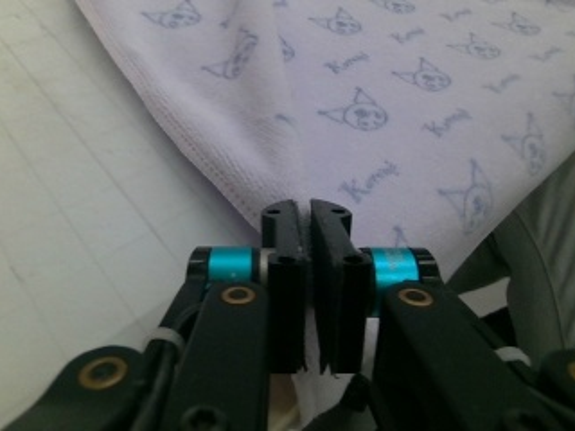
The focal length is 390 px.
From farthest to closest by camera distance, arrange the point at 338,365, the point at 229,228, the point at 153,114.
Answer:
the point at 153,114 → the point at 229,228 → the point at 338,365

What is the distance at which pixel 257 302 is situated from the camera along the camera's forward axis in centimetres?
6.8

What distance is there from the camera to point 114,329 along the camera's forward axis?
0.108m

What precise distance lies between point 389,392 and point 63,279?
96 millimetres

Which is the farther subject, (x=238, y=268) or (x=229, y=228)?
(x=229, y=228)

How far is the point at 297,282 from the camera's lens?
78 millimetres

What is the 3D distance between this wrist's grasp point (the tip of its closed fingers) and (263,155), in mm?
31

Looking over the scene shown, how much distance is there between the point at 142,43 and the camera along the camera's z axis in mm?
166

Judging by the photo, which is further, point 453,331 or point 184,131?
point 184,131

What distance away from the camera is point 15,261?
0.113 m

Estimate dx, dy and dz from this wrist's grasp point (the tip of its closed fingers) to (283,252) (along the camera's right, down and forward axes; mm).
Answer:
(-4, 0, -34)

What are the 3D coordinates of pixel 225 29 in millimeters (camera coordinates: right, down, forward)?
(-28, -84, 174)

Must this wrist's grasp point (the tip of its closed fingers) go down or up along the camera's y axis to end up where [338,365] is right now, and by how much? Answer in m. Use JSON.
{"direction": "down", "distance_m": 0.024}

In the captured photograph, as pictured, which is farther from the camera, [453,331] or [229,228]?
[229,228]

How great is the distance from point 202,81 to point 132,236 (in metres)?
0.071

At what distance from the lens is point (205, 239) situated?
0.422 feet

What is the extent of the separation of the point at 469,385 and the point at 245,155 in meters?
0.091

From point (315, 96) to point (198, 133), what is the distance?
6.2 centimetres

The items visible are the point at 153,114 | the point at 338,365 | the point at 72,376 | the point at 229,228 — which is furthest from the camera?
the point at 153,114

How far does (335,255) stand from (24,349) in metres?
0.087

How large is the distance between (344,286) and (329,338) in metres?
0.014

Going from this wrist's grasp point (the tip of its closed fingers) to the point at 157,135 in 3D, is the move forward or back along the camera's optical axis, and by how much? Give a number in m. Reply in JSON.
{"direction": "forward", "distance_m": 0.038}

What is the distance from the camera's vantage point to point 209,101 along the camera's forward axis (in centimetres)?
14.8

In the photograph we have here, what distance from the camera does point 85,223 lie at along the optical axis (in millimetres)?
124

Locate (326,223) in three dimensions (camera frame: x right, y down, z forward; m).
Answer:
(0.009, 0.002, 0.092)

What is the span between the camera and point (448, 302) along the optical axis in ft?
0.230

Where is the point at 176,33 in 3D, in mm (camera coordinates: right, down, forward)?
(-50, -82, 172)
